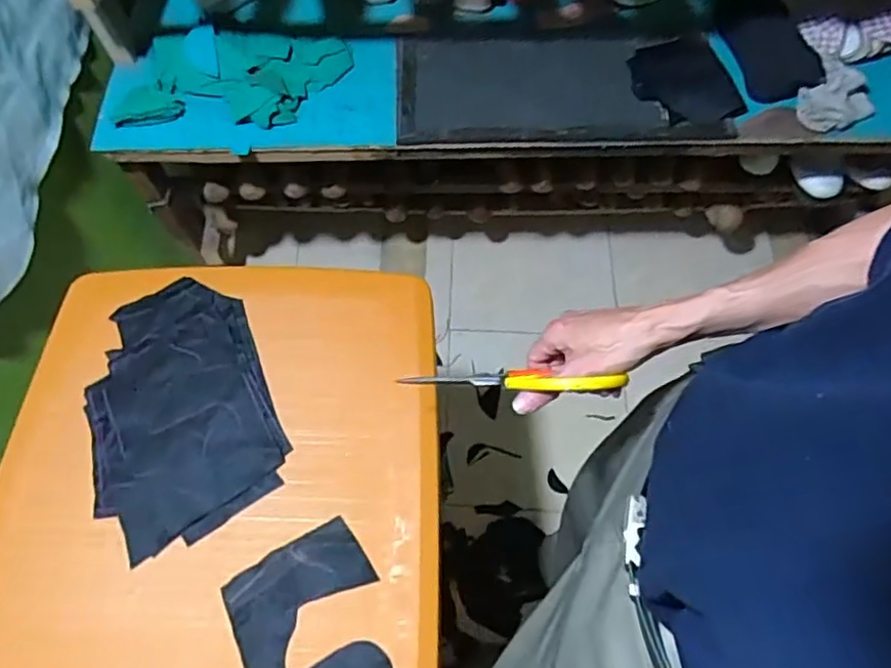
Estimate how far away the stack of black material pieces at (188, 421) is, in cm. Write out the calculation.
Edge pixels: (128, 303), (205, 536)
Real span ≈ 28.4 cm
Span in the image = √((205 - 128)² + (536 - 303)²) = 245 px
Focal length ≈ 630 px
Distance = focal length · real span / span in the image = 630 · 28.4 / 245 = 73.0 cm
